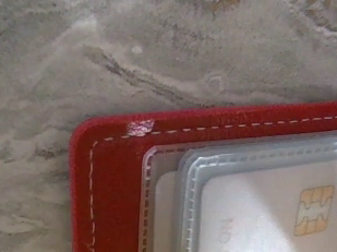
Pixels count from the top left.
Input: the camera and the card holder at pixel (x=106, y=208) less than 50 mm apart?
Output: No.
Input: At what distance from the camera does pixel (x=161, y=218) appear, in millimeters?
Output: 83
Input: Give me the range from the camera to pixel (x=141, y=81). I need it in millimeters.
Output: 77
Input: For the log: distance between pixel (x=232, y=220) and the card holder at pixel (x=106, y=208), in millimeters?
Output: 26
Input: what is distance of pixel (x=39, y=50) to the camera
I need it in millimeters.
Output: 69
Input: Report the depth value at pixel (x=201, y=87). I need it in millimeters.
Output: 82
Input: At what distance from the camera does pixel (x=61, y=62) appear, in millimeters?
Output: 71
